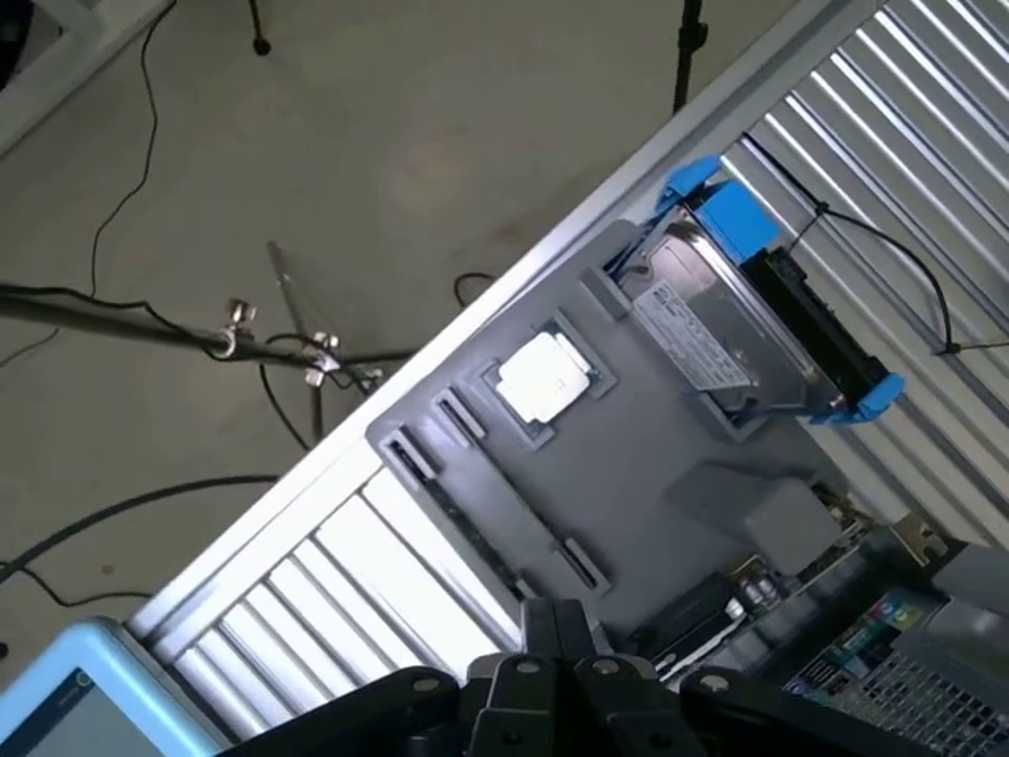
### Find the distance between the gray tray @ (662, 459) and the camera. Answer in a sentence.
Looking through the camera, the gray tray @ (662, 459) is about 14.5 inches away.

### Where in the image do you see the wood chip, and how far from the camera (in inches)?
This photo doesn't show any wood chip.

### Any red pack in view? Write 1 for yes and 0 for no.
0

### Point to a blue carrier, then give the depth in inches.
(733, 212), 8.7 inches

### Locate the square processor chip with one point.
(544, 380)

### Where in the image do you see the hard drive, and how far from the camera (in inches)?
(711, 330), 10.7 inches

